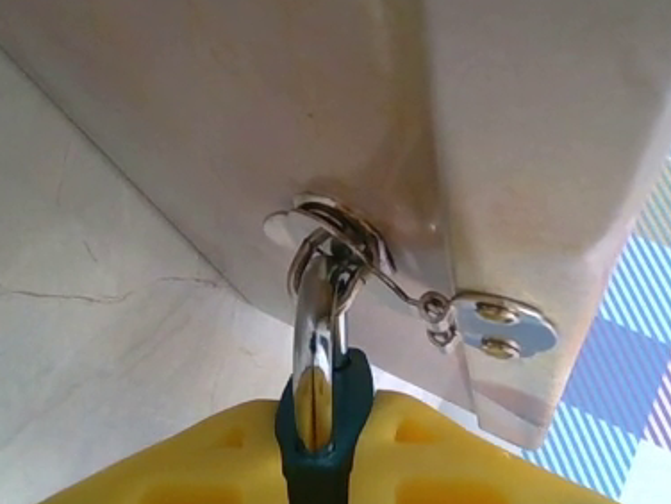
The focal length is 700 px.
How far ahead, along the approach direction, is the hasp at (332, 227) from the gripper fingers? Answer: 0.8cm
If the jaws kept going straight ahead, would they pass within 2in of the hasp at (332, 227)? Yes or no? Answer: Yes
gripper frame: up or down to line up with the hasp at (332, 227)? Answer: Up
